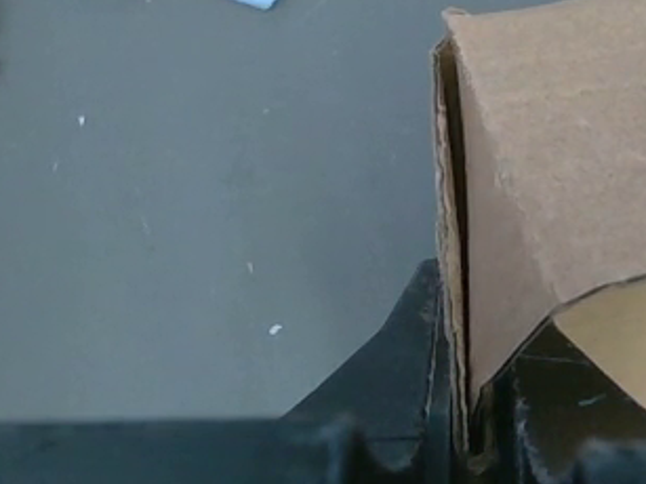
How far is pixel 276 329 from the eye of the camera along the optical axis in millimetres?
284

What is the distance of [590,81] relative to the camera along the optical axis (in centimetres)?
9.6

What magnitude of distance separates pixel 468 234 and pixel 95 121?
23.5 centimetres

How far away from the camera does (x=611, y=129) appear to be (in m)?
0.09

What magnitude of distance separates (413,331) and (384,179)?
0.18 metres

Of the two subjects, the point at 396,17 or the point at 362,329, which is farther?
the point at 396,17

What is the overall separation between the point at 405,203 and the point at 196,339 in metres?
0.08

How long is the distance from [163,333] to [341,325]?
6.0 centimetres

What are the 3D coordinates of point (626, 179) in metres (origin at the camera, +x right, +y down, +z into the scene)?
(0.032, -0.006, 0.084)

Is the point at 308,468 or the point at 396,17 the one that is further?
the point at 396,17

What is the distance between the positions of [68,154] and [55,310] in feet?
0.18

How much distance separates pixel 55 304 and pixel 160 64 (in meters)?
0.09

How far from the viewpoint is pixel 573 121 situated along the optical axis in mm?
92

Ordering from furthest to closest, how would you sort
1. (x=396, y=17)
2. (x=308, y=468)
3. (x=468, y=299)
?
(x=396, y=17)
(x=468, y=299)
(x=308, y=468)

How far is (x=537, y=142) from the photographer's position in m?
0.09

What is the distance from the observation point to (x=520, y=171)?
88 millimetres

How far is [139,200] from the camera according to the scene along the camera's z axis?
0.30m

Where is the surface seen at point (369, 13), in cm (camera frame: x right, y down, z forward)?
(1.7, -8.5, 30.3)

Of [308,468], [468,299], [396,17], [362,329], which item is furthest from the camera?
[396,17]

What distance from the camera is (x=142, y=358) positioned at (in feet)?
0.95

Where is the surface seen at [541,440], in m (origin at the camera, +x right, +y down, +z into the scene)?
(0.019, 0.017, 0.071)

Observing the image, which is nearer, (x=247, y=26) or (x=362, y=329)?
(x=362, y=329)

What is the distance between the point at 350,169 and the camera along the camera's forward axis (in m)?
0.29
